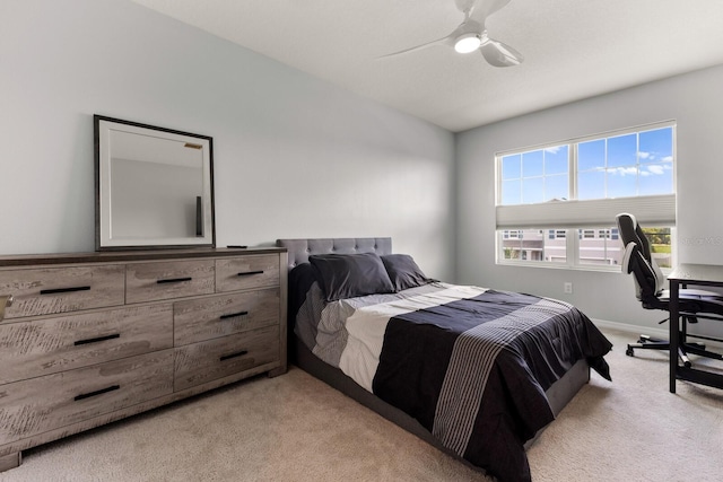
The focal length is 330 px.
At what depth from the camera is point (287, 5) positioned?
85.7 inches

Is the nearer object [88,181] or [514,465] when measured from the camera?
[514,465]

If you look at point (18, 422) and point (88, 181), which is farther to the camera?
point (88, 181)

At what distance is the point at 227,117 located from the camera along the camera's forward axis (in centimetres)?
262

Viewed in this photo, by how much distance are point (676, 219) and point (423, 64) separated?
293 cm

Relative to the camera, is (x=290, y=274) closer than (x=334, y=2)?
No

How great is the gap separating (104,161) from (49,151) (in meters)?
0.26

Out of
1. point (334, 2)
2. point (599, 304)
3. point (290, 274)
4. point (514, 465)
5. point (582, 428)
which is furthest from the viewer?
point (599, 304)

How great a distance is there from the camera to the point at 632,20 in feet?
7.62

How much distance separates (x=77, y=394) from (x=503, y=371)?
2065 mm

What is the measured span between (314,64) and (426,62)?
1.01 m

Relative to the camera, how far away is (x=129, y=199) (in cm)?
216

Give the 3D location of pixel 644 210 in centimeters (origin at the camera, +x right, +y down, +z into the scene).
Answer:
(297, -32, 341)

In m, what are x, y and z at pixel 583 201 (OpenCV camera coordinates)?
(2.59, -0.46, 3.80)

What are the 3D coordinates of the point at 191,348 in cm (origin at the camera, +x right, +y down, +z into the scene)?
(-105, 66, 201)

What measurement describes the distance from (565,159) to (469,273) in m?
1.92

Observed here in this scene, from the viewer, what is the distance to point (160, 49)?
2.29 meters

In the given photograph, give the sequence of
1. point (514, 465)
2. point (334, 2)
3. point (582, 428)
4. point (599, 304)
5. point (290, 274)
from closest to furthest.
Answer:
1. point (514, 465)
2. point (582, 428)
3. point (334, 2)
4. point (290, 274)
5. point (599, 304)

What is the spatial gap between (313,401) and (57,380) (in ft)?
4.32

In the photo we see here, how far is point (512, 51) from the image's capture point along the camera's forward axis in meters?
2.18

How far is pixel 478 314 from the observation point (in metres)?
2.02

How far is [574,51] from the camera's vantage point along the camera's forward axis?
2.71m

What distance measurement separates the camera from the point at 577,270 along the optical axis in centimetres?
385
